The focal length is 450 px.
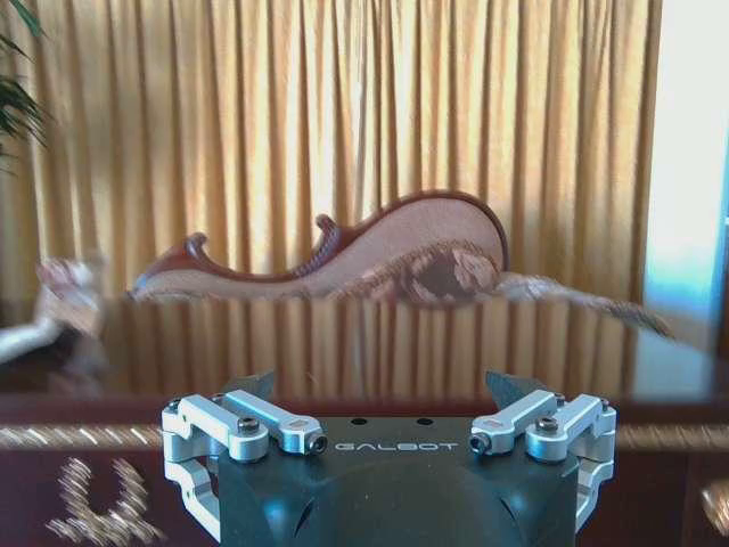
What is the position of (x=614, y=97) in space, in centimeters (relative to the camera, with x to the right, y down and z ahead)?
(141.9, -99.6, 245.9)

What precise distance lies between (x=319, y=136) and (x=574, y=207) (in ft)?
4.865

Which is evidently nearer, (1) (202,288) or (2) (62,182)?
(1) (202,288)

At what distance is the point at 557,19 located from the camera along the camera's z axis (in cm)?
240.9

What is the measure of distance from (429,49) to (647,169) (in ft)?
4.481

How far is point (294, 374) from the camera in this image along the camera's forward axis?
1.387ft

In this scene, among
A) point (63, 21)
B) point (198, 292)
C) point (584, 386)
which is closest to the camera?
point (584, 386)

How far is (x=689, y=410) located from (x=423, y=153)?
2.278 metres

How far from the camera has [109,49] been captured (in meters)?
2.369

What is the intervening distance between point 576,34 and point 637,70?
0.383 metres

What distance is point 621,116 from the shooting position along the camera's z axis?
2457mm

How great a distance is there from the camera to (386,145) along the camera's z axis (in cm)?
246.4

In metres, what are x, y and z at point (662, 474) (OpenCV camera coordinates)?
(0.257, 0.169, 0.375)

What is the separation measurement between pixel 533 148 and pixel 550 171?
0.548ft

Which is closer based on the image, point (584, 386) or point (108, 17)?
point (584, 386)

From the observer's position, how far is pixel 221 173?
8.080 feet

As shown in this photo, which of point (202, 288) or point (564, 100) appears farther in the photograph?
point (564, 100)

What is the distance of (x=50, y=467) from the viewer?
1.244 feet

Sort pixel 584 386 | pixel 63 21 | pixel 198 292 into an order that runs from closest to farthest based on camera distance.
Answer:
1. pixel 584 386
2. pixel 198 292
3. pixel 63 21

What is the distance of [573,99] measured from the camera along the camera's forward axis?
2.454m

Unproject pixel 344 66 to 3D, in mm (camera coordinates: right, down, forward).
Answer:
(-81, -1131, 2394)

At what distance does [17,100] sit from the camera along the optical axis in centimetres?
192.0

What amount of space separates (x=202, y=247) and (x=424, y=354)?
1717 mm
